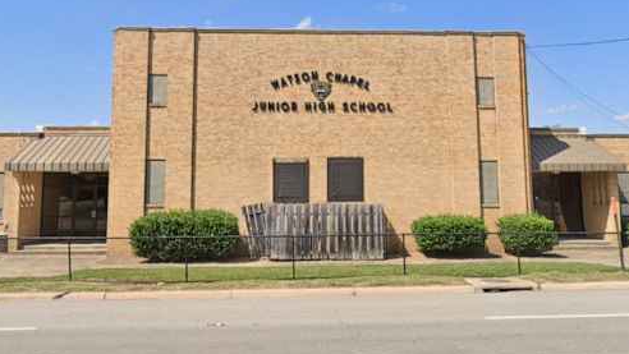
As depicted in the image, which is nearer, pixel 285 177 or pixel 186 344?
pixel 186 344

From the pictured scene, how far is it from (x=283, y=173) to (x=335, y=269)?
549cm

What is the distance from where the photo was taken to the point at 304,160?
66.6 feet

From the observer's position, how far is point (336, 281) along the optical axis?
13.5 metres

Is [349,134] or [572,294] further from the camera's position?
[349,134]

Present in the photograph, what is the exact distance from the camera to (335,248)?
18.6 meters

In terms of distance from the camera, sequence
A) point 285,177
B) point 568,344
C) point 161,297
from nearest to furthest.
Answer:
1. point 568,344
2. point 161,297
3. point 285,177

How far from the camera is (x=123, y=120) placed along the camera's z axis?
64.7 feet

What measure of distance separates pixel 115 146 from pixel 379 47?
418 inches

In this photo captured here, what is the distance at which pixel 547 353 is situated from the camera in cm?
674

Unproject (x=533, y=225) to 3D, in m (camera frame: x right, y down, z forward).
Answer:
(7.55, 1.67, 18.84)

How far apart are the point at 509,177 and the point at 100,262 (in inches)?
598

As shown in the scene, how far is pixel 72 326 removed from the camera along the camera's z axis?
8.70 meters

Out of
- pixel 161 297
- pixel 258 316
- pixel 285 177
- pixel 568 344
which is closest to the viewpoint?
pixel 568 344

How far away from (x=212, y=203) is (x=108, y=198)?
483cm

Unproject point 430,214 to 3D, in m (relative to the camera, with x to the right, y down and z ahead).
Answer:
(4.33, 1.39, 20.39)

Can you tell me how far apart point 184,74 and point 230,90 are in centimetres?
180

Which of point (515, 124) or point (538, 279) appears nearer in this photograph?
point (538, 279)

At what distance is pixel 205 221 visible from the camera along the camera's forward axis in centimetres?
1812

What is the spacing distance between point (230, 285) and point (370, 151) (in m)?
9.33

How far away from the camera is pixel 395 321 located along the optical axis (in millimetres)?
9071

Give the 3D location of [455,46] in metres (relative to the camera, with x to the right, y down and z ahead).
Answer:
(5.49, -5.08, 21.10)

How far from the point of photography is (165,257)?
17.7 meters
